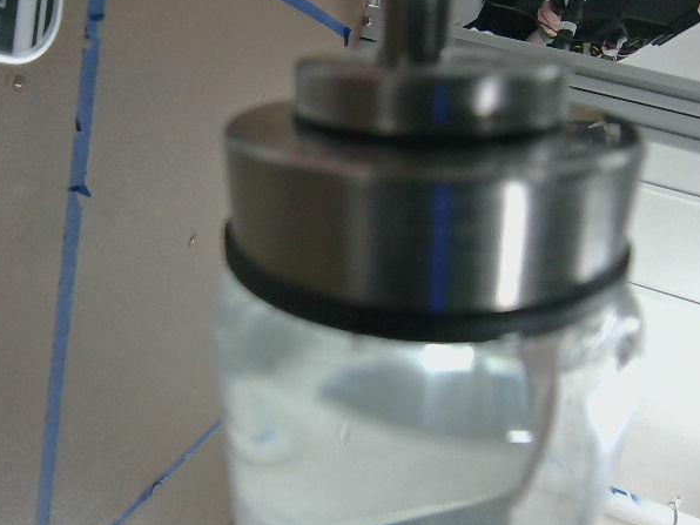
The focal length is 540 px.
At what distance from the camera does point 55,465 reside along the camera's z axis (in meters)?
0.312

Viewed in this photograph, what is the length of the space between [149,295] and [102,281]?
0.173 feet

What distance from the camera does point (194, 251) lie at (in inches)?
15.26

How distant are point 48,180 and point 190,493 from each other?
1.309ft

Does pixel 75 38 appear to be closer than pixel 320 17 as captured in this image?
Yes

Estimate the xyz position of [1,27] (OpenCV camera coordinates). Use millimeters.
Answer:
(-114, -77, 174)

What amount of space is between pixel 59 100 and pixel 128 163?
2.35 inches

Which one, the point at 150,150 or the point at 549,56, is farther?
the point at 549,56

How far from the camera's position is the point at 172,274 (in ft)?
1.209

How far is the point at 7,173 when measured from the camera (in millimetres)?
217

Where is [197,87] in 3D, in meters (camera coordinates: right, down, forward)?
(-0.092, -0.106, 0.327)

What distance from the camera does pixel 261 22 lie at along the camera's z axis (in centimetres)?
37.5

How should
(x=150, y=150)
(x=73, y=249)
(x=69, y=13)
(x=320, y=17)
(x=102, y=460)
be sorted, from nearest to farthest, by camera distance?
(x=69, y=13)
(x=73, y=249)
(x=150, y=150)
(x=102, y=460)
(x=320, y=17)

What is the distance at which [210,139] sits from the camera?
0.359 meters

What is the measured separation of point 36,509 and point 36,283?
14.6 centimetres

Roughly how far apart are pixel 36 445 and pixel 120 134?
172 millimetres

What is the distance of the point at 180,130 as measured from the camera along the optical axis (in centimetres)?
32.4

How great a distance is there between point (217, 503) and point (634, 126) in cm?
59.4

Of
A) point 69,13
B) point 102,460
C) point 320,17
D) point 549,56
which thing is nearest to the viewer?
point 69,13

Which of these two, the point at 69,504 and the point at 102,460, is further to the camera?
the point at 102,460

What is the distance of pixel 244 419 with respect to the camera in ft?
0.969

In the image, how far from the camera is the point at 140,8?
0.259 meters

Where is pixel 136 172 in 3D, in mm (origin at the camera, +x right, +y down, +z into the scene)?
(-117, -50, 297)
